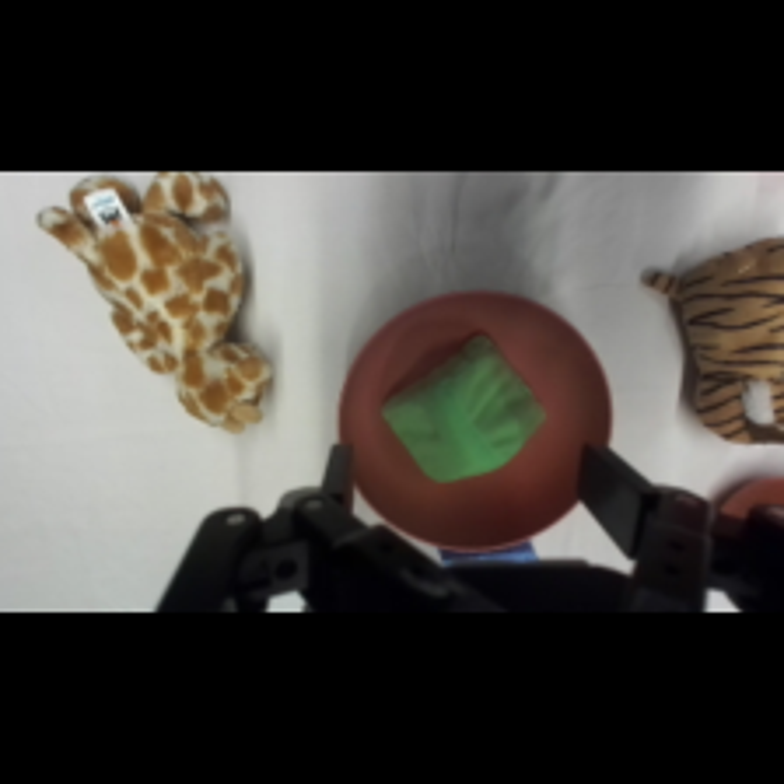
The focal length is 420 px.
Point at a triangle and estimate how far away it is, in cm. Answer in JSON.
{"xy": [467, 414], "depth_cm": 27.0}
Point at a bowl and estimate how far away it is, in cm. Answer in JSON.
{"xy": [379, 379], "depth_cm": 30.3}
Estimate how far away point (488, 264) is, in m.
0.306
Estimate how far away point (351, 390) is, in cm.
28.4
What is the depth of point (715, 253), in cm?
29.7
